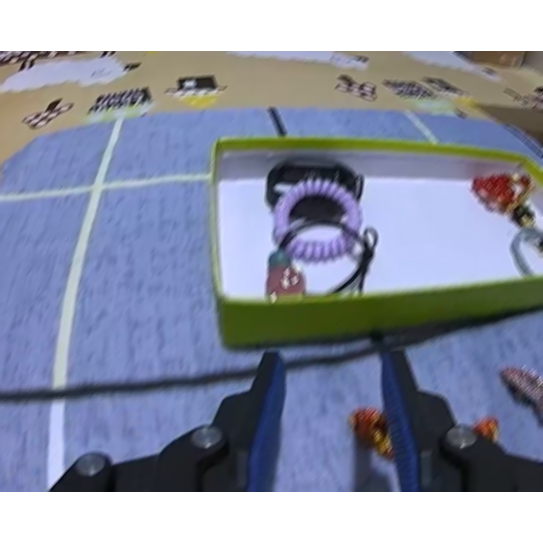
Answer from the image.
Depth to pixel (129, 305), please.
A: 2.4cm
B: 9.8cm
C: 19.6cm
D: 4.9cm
C
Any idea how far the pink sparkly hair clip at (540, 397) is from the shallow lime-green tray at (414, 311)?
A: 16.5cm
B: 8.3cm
B
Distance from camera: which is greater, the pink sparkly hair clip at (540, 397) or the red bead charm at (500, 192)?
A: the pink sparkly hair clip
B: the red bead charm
B
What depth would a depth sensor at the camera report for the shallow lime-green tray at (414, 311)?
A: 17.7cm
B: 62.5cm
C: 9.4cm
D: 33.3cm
A
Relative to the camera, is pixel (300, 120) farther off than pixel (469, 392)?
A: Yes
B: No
A
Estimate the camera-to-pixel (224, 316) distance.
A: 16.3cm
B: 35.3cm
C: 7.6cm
A
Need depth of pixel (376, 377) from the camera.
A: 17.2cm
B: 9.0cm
A
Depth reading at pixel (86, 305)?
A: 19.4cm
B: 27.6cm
A
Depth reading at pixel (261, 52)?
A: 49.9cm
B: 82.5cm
B
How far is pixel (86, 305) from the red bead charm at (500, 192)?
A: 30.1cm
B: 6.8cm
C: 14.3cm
A
